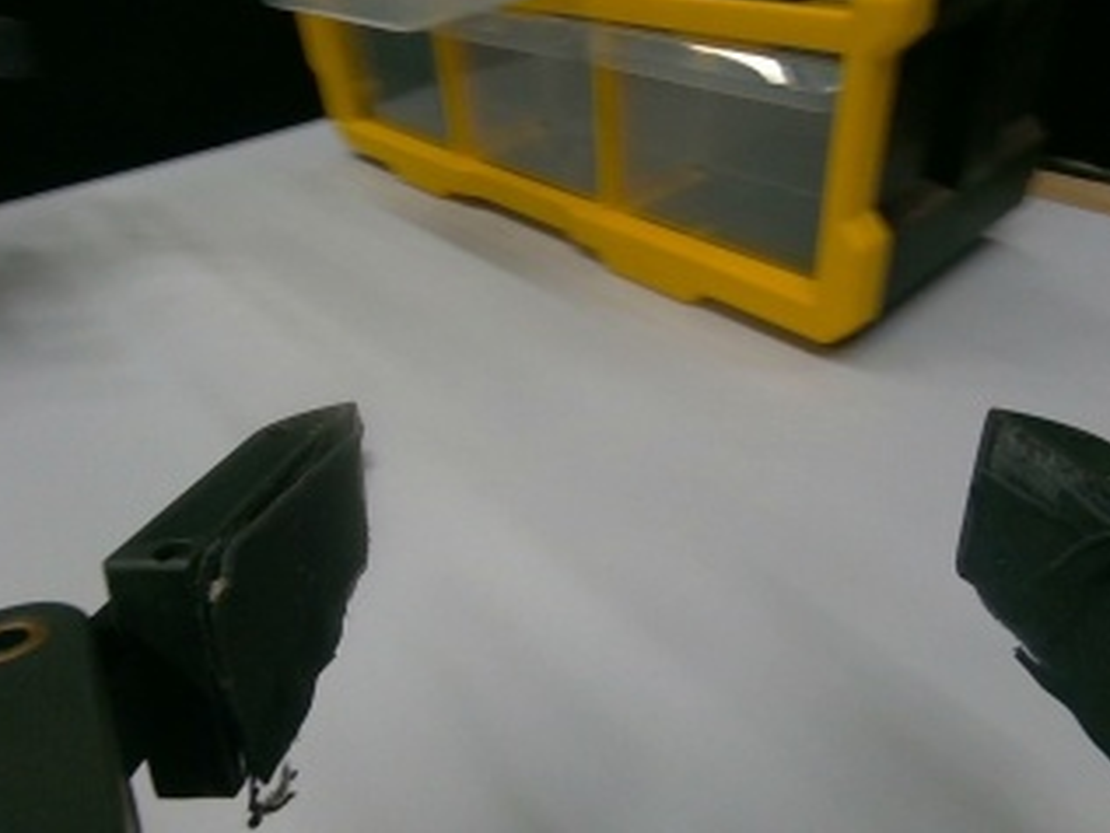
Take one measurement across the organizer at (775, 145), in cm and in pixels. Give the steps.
Physical span ~ 34.5 cm
Edges: (393, 168), (1031, 168)
Span in pixels = 1031 - 393 = 638 px
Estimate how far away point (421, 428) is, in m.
0.276
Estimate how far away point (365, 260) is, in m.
0.390
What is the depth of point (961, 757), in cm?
16.8
